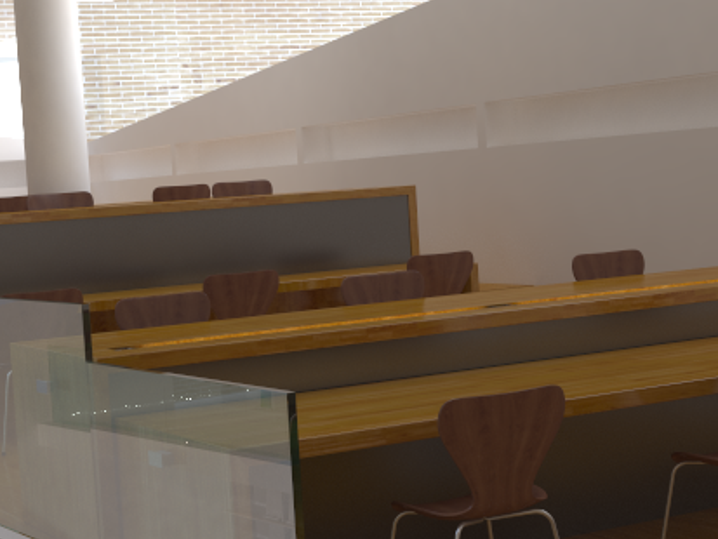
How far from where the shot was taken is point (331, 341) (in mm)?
4830

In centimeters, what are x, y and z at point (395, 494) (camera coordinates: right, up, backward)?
(11, -71, -491)

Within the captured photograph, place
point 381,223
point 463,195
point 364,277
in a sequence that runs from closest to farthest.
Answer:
point 364,277 < point 381,223 < point 463,195

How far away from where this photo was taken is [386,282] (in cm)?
627

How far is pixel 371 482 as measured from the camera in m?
4.87

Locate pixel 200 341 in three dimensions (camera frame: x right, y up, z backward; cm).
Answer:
(-49, -22, -474)

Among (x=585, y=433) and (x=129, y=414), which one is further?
(x=585, y=433)

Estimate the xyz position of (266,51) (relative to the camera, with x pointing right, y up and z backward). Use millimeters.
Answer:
(-691, 1629, -11521)

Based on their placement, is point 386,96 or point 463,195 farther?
point 386,96

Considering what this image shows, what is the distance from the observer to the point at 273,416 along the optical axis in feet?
11.7

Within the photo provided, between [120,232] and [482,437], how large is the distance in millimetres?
3922

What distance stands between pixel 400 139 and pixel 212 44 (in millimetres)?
2688

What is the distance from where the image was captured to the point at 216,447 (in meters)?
3.81

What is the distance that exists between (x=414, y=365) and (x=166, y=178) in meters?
8.28

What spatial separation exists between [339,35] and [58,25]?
1916 mm

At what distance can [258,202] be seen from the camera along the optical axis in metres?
7.86

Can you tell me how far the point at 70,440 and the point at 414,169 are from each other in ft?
17.8

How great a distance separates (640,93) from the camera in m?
8.22

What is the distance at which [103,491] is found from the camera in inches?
173

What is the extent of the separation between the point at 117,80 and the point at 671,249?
7504 millimetres

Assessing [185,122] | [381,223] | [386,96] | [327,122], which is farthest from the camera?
[185,122]

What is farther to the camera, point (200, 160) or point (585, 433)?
point (200, 160)

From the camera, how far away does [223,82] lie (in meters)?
12.2
